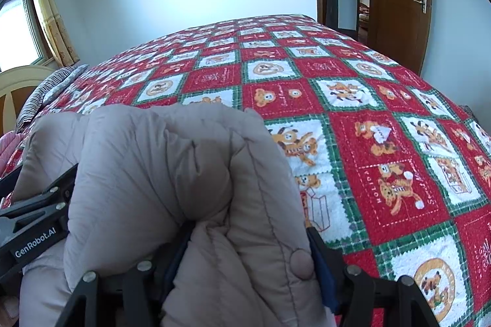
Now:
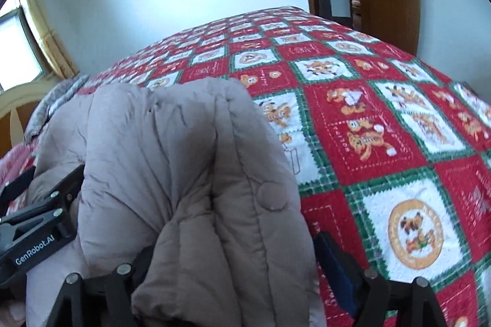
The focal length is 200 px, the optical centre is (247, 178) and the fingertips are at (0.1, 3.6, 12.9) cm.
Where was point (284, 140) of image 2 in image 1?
[312, 184]
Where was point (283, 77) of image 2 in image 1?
[305, 98]
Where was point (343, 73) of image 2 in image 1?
[369, 102]
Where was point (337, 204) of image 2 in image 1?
[366, 266]
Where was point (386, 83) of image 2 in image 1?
[411, 117]
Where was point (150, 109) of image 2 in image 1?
[158, 138]
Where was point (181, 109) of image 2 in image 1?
[194, 149]
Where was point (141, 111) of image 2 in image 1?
[147, 136]
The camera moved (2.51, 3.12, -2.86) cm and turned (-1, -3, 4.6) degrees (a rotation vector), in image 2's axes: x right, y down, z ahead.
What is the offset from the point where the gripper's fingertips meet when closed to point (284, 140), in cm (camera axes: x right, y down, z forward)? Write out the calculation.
In image 1: (312, 184)
Lens distortion: small
Without the rotation = (312, 184) rotated by (1, 3, -4.6) degrees = (324, 175)
Disparity in x = 324 − 284 = 40 px
Pixels from centre = 324 − 247 = 77 px
Depth = (focal length × move right − pixels from centre × move ahead) ÷ disparity = (200 × 2.51 − 77 × (-2.86)) ÷ 40 = (502 − (-220.22)) ÷ 40 = 722.22 ÷ 40 = 18.1 cm
Right of the camera = (x − centre x) × depth ÷ focal length = (284 − 247) × 18.1 ÷ 200 = 3.3 cm
Down from the camera = (y − centre y) × depth ÷ focal length = (140 − 178) × 18.1 ÷ 200 = -3.4 cm
From the fingertips = (right, down, depth) − fingertips = (3.3, -3.4, 18.1) − (0.1, 3.6, 12.9) = (3.2, -7.0, 5.2) cm
Between the fingers? no
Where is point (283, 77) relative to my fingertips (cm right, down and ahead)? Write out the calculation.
In image 1: (305, 98)
Lens distortion: noticeable, but triangulation still works here
Without the rotation = (305, 98) rotated by (1, 3, -4.6) degrees = (310, 88)
Disparity in x = 310 − 283 = 27 px
Pixels from centre = 310 − 247 = 63 px
Depth = (focal length × move right − pixels from centre × move ahead) ÷ disparity = (200 × 2.51 − 63 × (-2.86)) ÷ 27 = (502 − (-180.18)) ÷ 27 = 682.18 ÷ 27 = 25.3 cm
Right of the camera ≈ 5.1 cm
Down from the camera ≈ -14.2 cm
From the fingertips = (right, down, depth) − fingertips = (5.1, -14.2, 25.3) − (0.1, 3.6, 12.9) = (5.0, -17.8, 12.4) cm
Between the fingers? no
